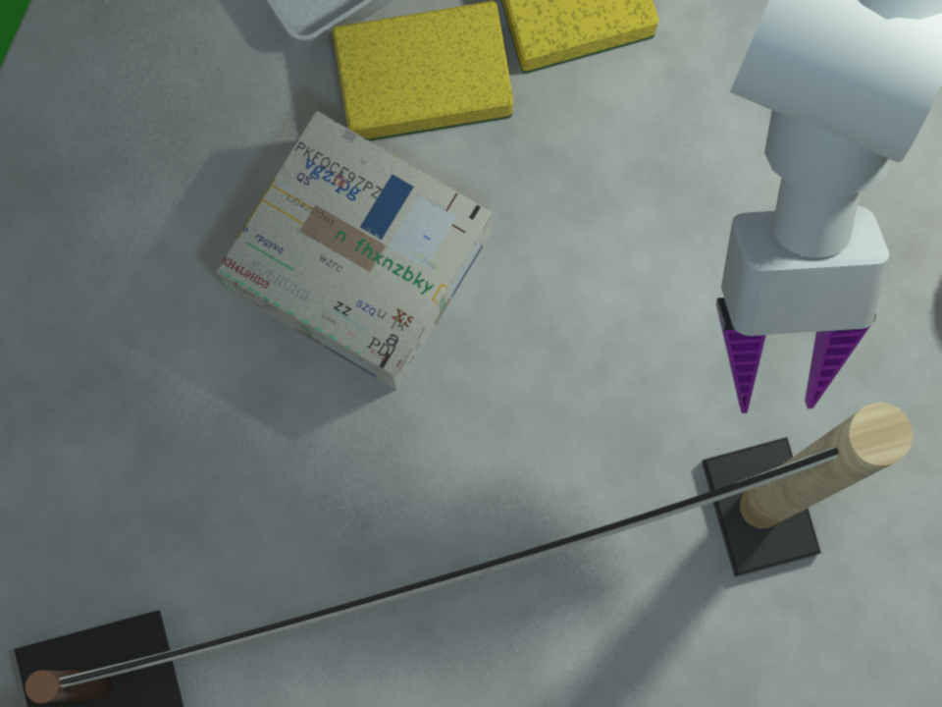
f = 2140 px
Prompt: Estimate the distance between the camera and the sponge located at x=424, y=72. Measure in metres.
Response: 1.45

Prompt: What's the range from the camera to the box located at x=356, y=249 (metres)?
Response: 1.40

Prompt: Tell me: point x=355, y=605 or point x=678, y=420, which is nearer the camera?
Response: point x=355, y=605

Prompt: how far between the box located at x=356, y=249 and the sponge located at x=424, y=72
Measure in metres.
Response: 0.14

